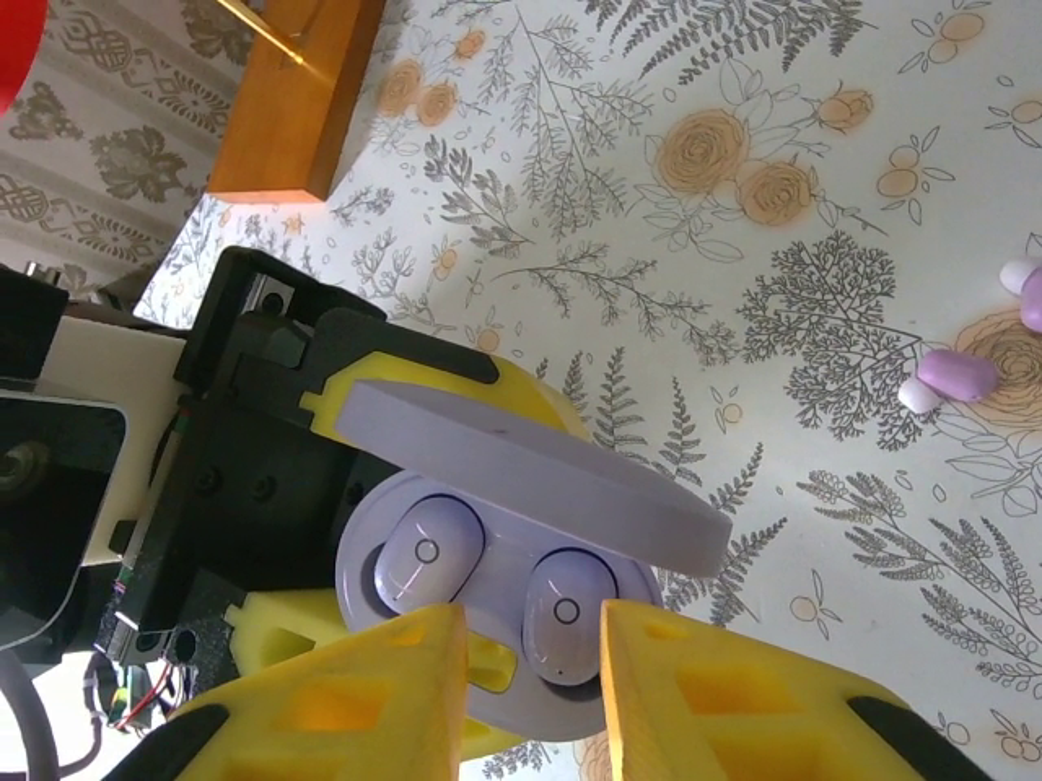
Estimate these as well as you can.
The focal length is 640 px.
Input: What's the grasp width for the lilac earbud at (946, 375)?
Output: 1.5 cm
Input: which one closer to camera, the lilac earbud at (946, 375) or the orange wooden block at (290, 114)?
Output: the lilac earbud
